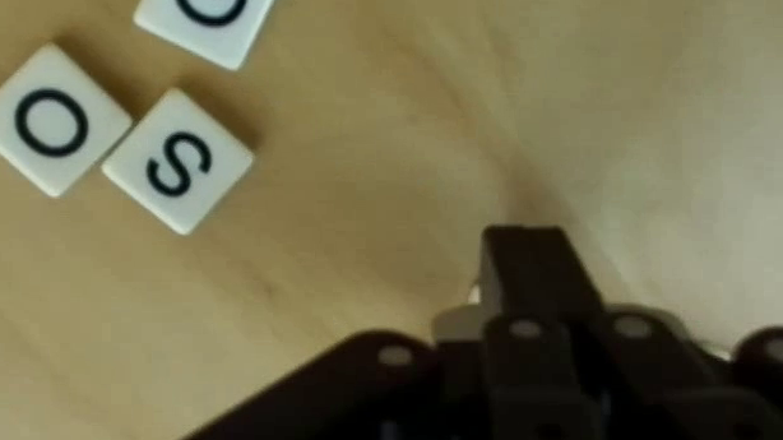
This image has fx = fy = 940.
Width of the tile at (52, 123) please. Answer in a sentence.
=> It measures about 0.7in.
